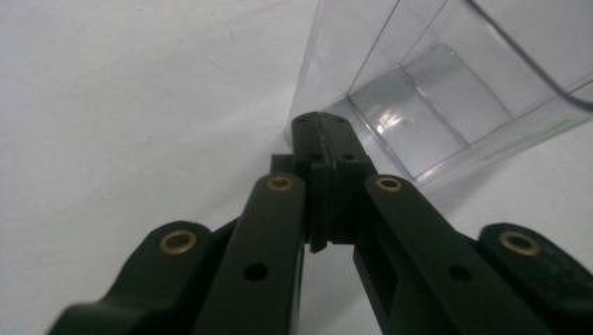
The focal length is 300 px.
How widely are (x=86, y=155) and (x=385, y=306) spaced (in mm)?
131

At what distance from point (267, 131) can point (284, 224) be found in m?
0.09

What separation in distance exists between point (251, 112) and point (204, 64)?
3.6cm

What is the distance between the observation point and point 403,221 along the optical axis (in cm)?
6.8

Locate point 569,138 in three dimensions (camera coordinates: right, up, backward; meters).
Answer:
(0.162, 0.017, -0.179)

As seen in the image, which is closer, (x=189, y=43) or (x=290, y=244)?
(x=290, y=244)

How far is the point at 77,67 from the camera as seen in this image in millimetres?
143

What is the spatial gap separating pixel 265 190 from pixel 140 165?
80 millimetres

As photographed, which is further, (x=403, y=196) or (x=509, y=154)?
(x=509, y=154)

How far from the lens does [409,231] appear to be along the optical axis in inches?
2.57

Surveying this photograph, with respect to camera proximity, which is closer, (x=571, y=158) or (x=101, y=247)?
(x=101, y=247)

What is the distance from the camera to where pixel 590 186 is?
168 mm

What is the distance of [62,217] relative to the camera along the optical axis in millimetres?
119

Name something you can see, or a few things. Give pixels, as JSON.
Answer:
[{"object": "clear box", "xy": [449, 91]}]

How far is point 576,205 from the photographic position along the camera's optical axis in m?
0.16

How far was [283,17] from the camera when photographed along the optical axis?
0.18 meters

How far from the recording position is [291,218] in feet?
0.23

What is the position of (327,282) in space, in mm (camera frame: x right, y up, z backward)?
(13, -48, -126)
